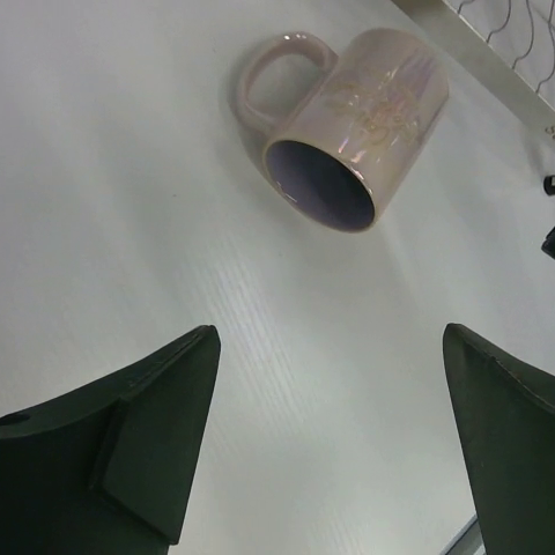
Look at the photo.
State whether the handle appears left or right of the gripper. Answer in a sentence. I'm going with left.
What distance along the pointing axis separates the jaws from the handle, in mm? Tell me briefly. 263 mm.
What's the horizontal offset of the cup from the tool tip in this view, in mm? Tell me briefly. Estimate: 5 mm to the right.
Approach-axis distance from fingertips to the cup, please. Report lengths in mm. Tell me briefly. 138 mm in the pointing direction.
